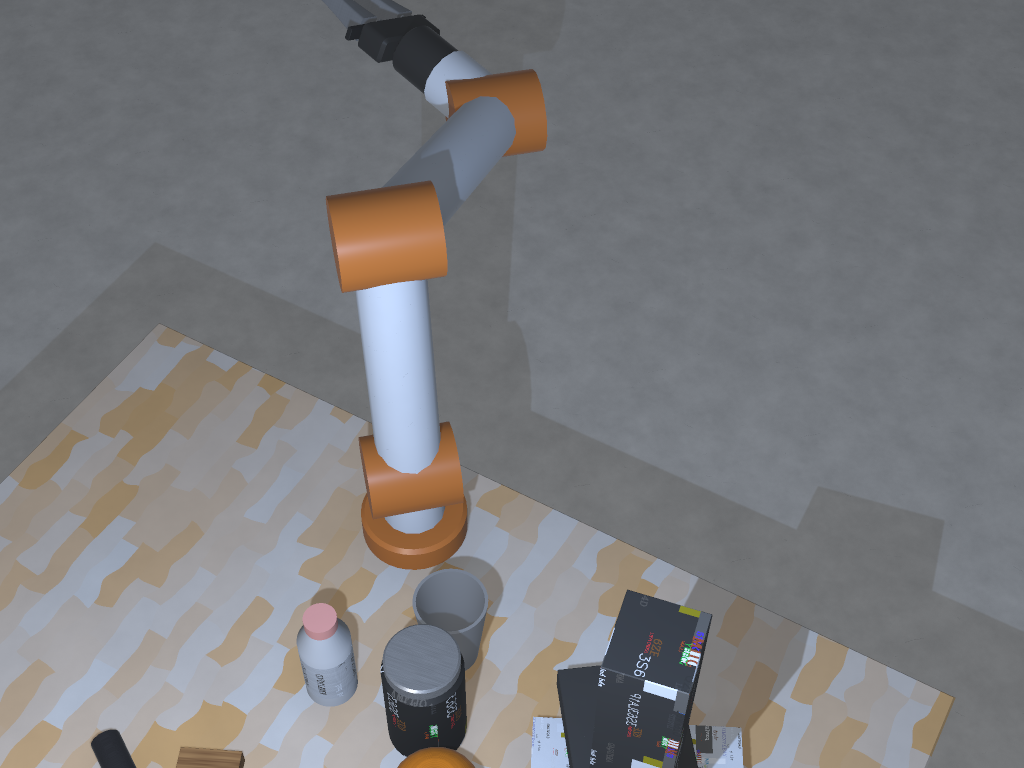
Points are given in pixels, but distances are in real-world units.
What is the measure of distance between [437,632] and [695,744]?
25.7cm

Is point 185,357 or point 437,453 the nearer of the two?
point 437,453

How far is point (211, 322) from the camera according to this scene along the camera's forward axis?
2.484 meters

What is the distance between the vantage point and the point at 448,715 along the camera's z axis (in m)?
1.233

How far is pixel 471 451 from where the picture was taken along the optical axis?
2308mm

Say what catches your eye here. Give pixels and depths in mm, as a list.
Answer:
- cup (454, 608): 1354 mm
- jar (424, 689): 1193 mm

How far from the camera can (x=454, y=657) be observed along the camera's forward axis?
1213 mm

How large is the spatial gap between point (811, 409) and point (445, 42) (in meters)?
1.150

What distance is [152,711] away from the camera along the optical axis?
52.16 inches

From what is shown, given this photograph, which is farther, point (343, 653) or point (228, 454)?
point (228, 454)

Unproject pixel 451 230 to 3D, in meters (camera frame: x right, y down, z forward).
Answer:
(-0.112, -0.283, 2.634)

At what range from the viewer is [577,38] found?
3005 mm

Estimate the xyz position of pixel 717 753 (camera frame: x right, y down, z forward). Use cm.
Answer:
(18.3, 32.9, 127.1)

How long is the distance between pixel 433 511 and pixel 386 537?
0.181 feet

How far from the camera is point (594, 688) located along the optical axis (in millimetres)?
1279

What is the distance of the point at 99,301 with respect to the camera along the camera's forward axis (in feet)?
8.250

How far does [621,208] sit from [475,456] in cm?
63.8

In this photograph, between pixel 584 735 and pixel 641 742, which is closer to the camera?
pixel 641 742
